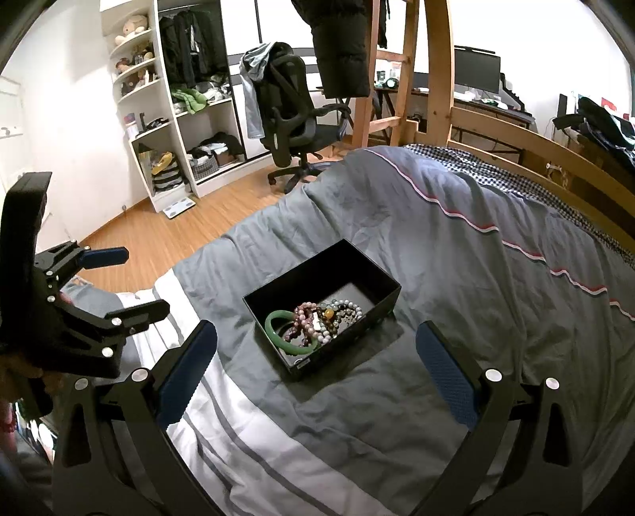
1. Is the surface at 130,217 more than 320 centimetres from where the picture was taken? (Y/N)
N.
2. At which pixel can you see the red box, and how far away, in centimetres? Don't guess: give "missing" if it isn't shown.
missing
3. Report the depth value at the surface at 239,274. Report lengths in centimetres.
By my estimate, the surface at 239,274 is 36.9 centimetres from the camera.
